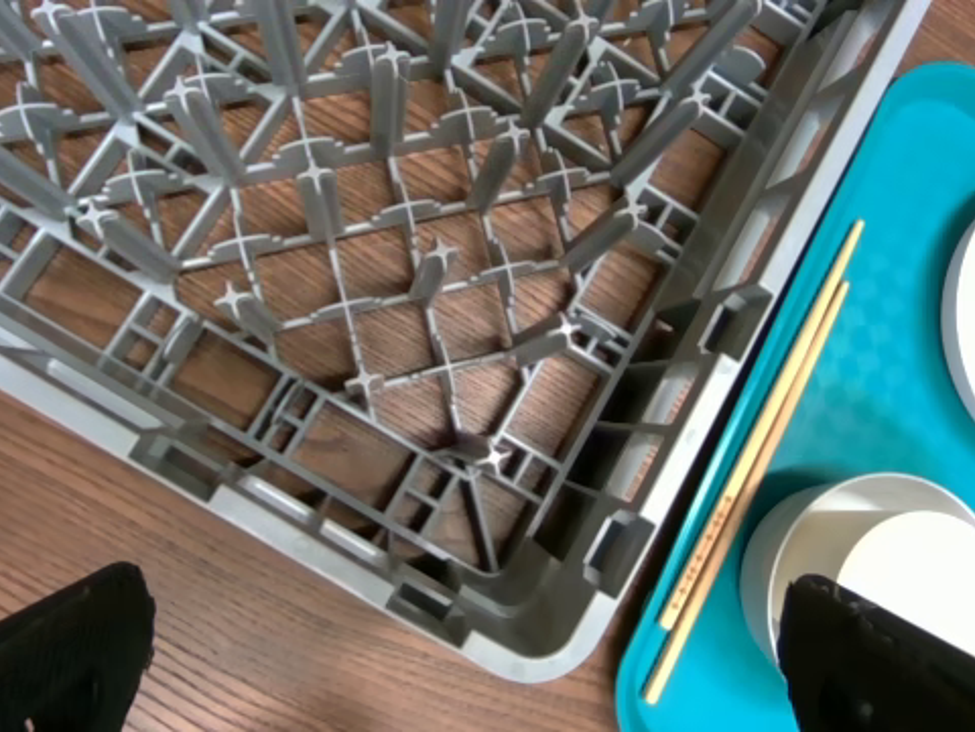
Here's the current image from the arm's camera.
Would cropping away the right half of this picture keep the part of the big teal serving tray near (961, 135) in view? No
After a horizontal flip (left swapped with right), which half of the image would the white cup be in, left or right? Left
When adding a border on one side to centre the white cup, which side gets the border, right or left? Right
